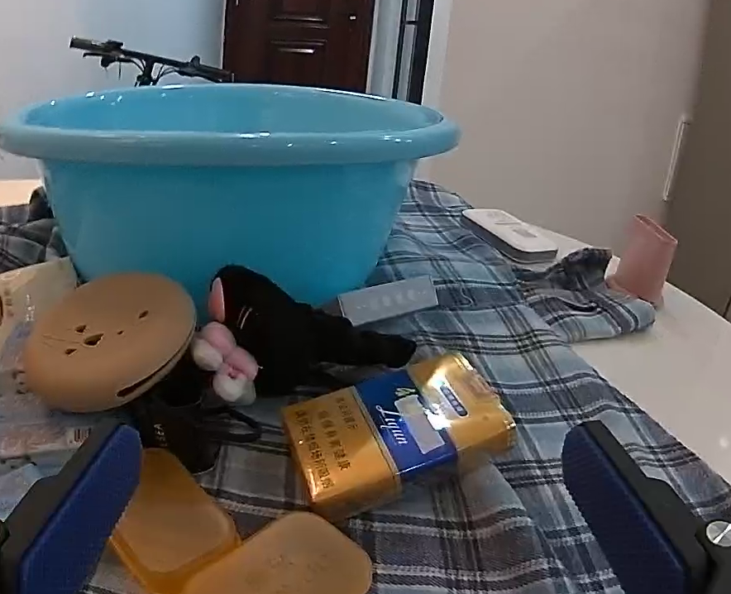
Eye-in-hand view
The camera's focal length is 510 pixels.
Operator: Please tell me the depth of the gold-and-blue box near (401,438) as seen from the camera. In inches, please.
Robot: 7.6 inches from the camera.
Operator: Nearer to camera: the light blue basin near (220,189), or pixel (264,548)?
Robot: Going with pixel (264,548).
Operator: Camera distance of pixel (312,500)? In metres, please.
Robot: Looks like 0.175 metres.
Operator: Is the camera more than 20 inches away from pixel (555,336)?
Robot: No
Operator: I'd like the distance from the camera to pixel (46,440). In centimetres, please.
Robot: Around 17.1 centimetres.
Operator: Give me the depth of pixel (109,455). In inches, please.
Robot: That's 3.6 inches.
